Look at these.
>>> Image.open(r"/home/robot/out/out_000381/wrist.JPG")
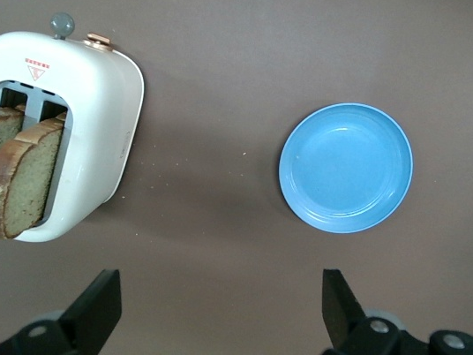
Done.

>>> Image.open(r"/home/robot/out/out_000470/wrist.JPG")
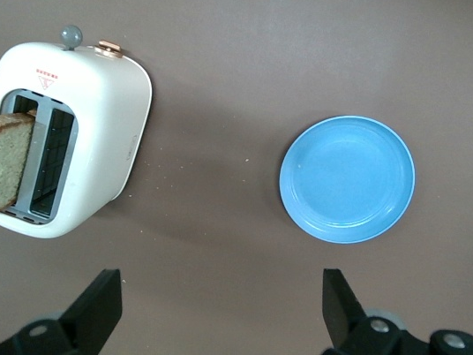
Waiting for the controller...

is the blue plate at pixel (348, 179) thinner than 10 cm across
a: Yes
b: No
b: No
